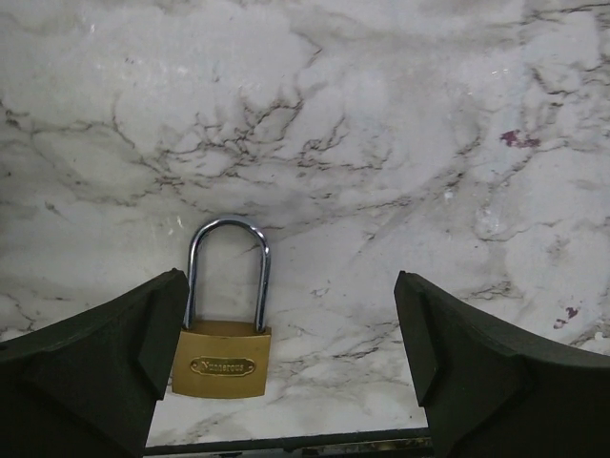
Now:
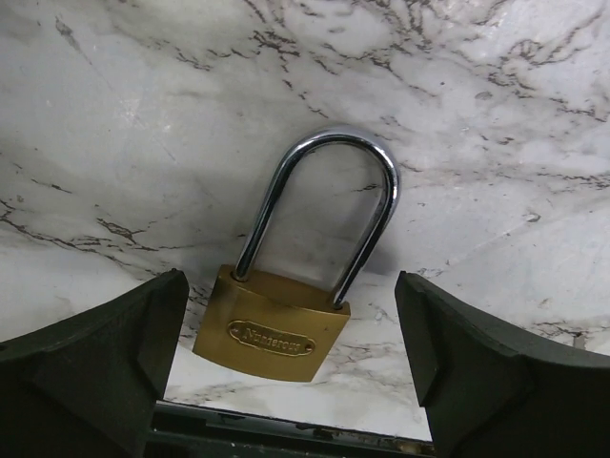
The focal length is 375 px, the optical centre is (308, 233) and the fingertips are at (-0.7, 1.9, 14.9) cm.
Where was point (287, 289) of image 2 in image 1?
[224, 327]
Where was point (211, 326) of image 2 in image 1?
[178, 367]
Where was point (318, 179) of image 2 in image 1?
[220, 250]
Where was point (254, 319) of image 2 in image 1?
[205, 353]
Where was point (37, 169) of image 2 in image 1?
[46, 290]
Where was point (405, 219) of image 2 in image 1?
[286, 260]
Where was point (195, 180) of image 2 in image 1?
[144, 270]
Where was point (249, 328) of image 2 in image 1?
[203, 361]
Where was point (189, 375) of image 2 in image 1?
[178, 416]
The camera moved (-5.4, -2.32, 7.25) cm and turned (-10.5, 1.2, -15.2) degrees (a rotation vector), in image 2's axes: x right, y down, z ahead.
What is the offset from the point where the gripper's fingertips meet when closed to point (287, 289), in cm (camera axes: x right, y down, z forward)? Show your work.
In image 1: (224, 327)
Lens distortion: small
Corrected for the turn = (224, 327) rotated by (10.5, -1.2, 15.2) degrees = (205, 232)
Disparity in x = 205 - 287 = -82 px
Pixels from centre = 205 - 308 = -103 px
Depth = (focal length × move right - pixels from centre × move ahead) / disparity = (375 × (-5.4) - (-103) × 7.25) / (-82) = (-2025 - (-746.75)) / (-82) = -1278.25 / (-82) = 15.6 cm
Right of the camera = (x - centre x) × depth / focal length = (287 - 308) × 15.6 / 375 = -0.9 cm
Down from the camera = (y - centre y) × depth / focal length = (289 - 233) × 15.6 / 375 = 2.3 cm
Offset = (right, down, depth) - fingertips = (-0.9, 2.3, 15.6) - (-0.7, 1.9, 14.9) = (-0.2, 0.4, 0.7) cm
Between the fingers? yes
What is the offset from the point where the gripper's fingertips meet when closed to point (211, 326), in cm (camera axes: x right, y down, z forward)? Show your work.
In image 1: (178, 367)
Lens distortion: small
Corrected for the turn = (178, 367) rotated by (10.5, -1.2, 15.2) degrees = (153, 257)
Disparity in y = 257 - 326 = -69 px
Pixels from centre = 257 - 233 = 24 px
Depth = (focal length × move down - pixels from centre × move ahead) / disparity = (375 × (-2.32) - 24 × 7.25) / (-69) = (-870 - 174) / (-69) = -1044 / (-69) = 15.1 cm
Right of the camera = (x - centre x) × depth / focal length = (211 - 308) × 15.1 / 375 = -3.9 cm
Down from the camera = (y - centre y) × depth / focal length = (326 - 233) × 15.1 / 375 = 3.7 cm
Offset = (right, down, depth) - fingertips = (-3.9, 3.7, 15.1) - (-0.7, 1.9, 14.9) = (-3.2, 1.8, 0.2) cm
Between the fingers? maybe
